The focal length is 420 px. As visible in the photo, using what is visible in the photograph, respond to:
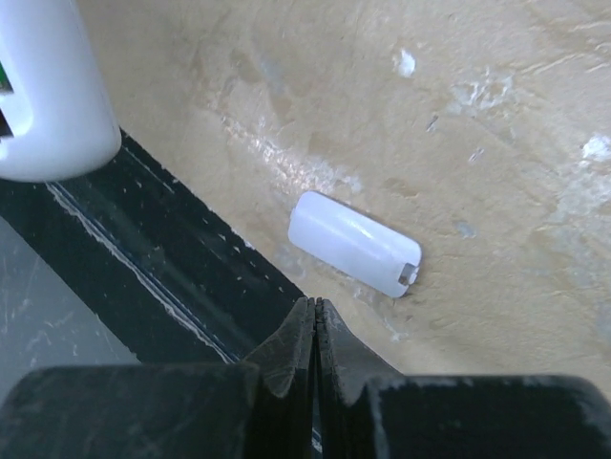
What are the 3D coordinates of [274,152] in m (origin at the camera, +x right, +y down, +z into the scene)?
(-0.014, -0.035, 0.193)

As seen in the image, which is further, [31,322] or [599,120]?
[31,322]

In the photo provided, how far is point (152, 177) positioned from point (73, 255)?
0.260 ft

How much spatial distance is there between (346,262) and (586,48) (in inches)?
4.69

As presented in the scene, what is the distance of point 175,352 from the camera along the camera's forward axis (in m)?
0.237

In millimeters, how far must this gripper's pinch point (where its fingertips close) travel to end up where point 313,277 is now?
49

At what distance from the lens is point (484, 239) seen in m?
0.164

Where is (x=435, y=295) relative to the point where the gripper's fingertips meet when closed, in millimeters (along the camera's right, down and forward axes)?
(52, 0, 28)

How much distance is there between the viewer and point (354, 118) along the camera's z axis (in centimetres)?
17.6

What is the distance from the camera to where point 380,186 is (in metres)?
0.176

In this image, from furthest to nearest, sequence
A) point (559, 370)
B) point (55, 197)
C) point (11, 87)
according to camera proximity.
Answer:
point (55, 197) > point (559, 370) > point (11, 87)

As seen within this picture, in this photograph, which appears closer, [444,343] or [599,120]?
[599,120]

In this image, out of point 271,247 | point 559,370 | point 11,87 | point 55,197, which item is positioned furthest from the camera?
point 55,197

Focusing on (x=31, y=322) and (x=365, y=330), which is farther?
(x=31, y=322)

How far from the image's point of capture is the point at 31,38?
0.306ft

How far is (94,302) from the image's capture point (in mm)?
257

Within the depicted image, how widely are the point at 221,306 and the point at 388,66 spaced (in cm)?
14.4

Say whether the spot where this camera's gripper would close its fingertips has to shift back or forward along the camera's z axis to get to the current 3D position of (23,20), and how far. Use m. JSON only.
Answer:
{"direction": "back", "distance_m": 0.057}

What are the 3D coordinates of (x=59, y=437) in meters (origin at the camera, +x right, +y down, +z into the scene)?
(-0.018, 0.015, 0.031)

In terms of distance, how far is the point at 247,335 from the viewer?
219mm

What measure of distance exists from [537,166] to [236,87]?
0.438ft

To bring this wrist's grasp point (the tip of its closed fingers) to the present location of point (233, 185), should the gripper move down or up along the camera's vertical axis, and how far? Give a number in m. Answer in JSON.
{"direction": "up", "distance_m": 0.049}

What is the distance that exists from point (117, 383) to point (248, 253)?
0.587ft

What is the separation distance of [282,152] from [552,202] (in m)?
0.113

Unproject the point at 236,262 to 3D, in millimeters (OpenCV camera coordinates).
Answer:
(-36, 17, 216)

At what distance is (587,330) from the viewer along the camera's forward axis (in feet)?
0.507

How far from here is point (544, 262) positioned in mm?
156
